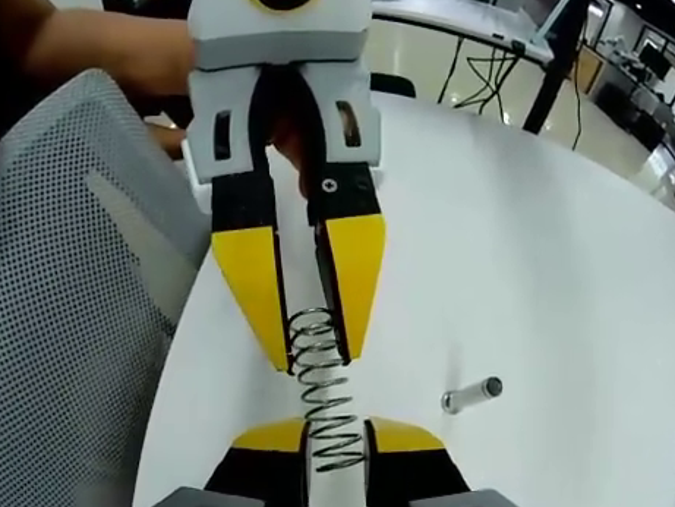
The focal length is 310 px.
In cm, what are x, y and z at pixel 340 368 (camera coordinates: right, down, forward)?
(0.2, 7.6, 19.5)

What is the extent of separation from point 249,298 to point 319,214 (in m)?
0.042

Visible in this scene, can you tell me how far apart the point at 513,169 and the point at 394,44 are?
119.85 inches

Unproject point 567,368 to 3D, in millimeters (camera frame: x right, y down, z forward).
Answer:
(197, 90, 197)

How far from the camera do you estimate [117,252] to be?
19.2 cm

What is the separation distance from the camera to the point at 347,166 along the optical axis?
12.1 centimetres

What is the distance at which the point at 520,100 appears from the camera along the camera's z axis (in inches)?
87.69

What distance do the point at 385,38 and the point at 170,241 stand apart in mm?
3392

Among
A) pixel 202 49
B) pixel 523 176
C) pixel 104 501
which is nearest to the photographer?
pixel 202 49

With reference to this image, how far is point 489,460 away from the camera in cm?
15.8

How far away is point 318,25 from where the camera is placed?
96 millimetres

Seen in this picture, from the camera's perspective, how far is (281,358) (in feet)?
0.362

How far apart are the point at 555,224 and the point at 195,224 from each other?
375mm

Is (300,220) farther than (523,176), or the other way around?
(523,176)

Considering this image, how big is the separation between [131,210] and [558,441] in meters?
0.378

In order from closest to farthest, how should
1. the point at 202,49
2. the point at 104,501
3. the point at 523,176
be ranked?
the point at 202,49, the point at 104,501, the point at 523,176

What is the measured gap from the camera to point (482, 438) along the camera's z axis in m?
0.168

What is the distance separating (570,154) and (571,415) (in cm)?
42.6

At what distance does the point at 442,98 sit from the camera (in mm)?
1920

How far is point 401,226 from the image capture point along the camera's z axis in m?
0.270

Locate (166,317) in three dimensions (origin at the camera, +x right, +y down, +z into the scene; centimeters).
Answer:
(-15.2, 5.4, 24.2)

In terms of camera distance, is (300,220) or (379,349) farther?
(300,220)

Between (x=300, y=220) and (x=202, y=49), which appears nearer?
(x=202, y=49)
